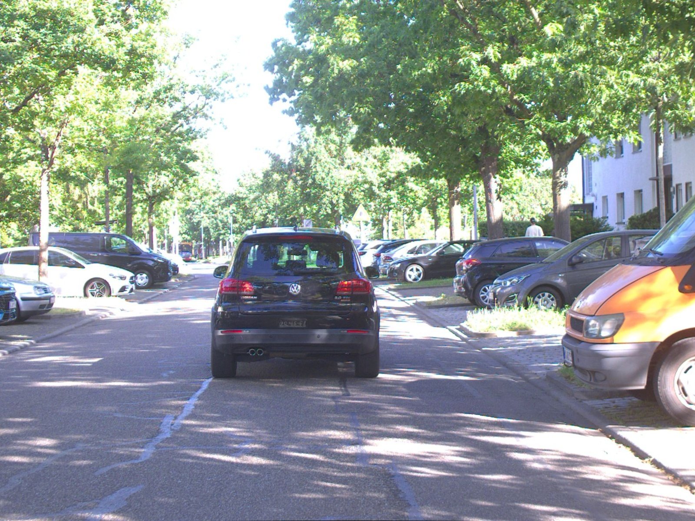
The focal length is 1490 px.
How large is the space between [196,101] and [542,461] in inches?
2070

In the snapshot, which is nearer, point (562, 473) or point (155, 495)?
point (155, 495)

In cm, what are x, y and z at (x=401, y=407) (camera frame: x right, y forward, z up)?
(49, 1367, -134)

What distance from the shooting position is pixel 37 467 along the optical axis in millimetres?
10140

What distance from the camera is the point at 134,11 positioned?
105 feet

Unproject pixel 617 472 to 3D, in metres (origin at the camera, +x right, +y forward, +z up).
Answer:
(1.81, 9.98, -1.41)

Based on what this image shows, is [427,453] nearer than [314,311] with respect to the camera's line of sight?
Yes

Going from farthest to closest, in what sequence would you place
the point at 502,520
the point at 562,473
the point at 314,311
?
1. the point at 314,311
2. the point at 562,473
3. the point at 502,520

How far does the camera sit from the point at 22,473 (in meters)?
9.93

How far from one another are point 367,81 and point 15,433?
25797 millimetres

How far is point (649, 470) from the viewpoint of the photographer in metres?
10.1

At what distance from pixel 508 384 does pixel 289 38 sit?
40.8 meters

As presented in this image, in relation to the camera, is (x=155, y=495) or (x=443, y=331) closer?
(x=155, y=495)

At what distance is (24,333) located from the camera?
2646 cm

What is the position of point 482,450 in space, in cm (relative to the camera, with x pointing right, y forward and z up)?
(100, 1099, -139)

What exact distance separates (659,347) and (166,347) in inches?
453

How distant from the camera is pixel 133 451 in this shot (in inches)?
425

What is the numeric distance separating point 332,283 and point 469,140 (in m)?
32.0

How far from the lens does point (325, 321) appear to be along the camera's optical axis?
15.1 meters

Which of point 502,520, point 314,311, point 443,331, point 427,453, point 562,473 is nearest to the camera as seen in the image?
point 502,520

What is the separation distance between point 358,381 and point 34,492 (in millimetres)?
7215

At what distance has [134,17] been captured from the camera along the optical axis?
3207 cm

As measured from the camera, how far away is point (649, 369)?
460 inches
